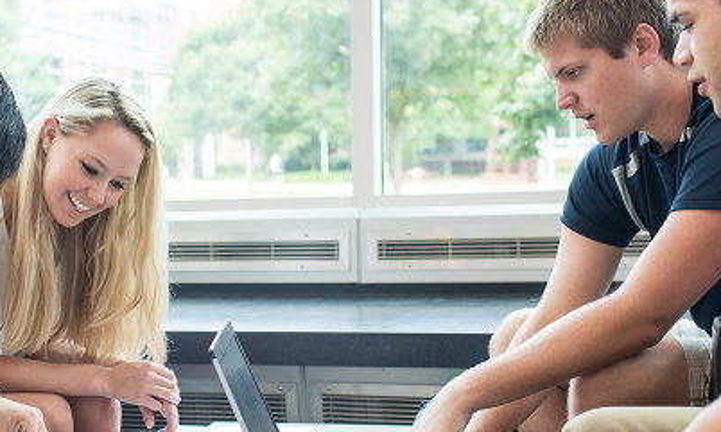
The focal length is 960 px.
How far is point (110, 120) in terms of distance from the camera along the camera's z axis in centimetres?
181

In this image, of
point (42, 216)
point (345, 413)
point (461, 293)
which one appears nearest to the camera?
point (42, 216)

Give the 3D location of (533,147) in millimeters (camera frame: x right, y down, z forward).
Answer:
(548, -217, 3181)

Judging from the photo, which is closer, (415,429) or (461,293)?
(415,429)

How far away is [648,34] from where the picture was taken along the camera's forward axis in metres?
1.77

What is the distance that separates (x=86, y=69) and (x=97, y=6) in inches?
8.9

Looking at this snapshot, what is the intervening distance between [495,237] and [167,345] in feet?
3.45

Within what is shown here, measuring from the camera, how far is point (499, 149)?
3.18 m

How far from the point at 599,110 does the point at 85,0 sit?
225 centimetres

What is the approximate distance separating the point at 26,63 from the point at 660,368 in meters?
2.58

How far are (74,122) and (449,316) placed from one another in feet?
3.75

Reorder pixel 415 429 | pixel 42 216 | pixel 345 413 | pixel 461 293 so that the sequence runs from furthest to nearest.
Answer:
pixel 461 293 > pixel 345 413 > pixel 42 216 > pixel 415 429

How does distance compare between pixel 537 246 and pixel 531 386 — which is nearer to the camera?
pixel 531 386

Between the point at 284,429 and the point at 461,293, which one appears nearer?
the point at 284,429

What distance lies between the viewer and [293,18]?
3271mm

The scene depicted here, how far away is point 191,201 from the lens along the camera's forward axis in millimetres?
3312

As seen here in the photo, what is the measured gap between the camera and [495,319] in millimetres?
2454

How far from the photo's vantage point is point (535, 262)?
9.50 feet

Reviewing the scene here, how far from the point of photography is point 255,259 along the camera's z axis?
9.97 feet

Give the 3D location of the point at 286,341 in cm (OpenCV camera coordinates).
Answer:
(-18, 31, 233)

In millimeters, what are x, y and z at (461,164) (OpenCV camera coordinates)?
(326, -168, 3211)

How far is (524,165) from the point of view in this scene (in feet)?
10.4

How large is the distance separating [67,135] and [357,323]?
3.06 ft
